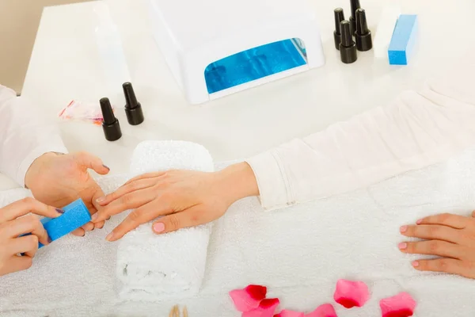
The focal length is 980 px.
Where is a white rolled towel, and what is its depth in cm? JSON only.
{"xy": [165, 250], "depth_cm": 140.0}
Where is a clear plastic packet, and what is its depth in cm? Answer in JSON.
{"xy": [82, 112], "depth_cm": 173.9}
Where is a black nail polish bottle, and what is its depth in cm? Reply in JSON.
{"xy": [347, 44], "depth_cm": 172.9}
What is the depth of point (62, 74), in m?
1.84
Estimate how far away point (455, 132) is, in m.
1.51
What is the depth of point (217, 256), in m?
1.46
